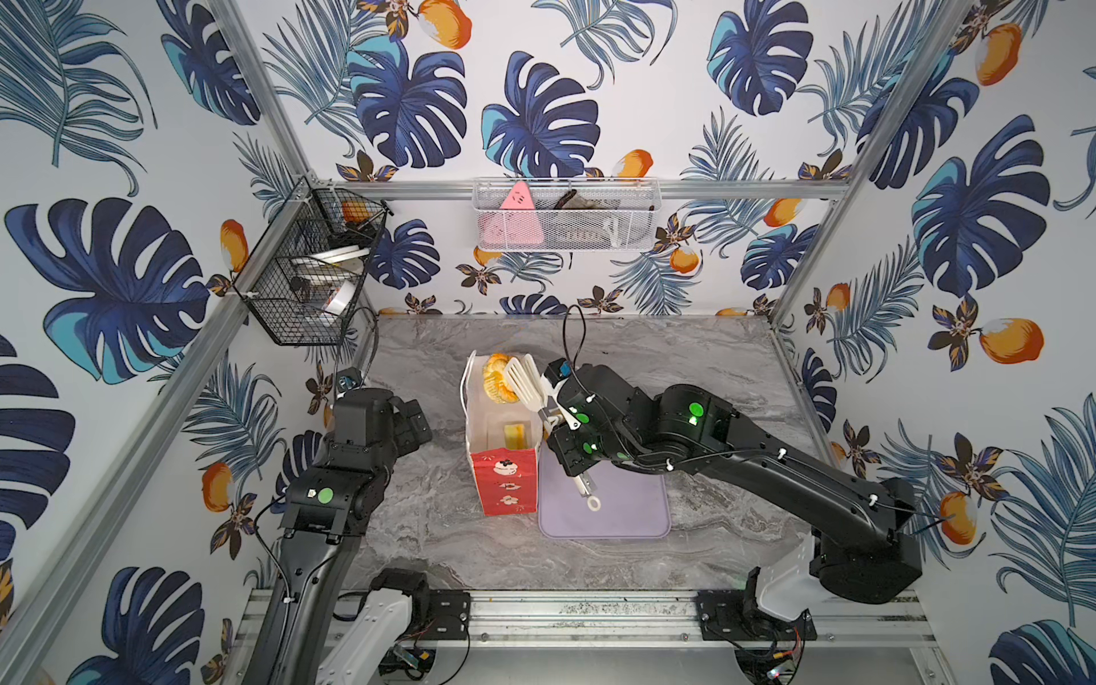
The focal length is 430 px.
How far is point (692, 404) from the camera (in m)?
0.430
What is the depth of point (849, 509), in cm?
40.7
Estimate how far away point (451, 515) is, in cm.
88.0
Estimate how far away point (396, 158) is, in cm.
91.3
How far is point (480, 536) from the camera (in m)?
0.858
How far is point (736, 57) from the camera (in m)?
0.774
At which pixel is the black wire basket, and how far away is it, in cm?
(306, 279), 82.8 cm
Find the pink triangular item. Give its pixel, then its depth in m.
(515, 224), 0.885 m
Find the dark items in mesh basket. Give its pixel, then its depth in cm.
(576, 220), 96.0 cm
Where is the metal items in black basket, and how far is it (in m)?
(326, 279), 0.835 m
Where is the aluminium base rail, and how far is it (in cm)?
(511, 616), 77.3 cm
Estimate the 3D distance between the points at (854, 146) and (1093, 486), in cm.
71.1
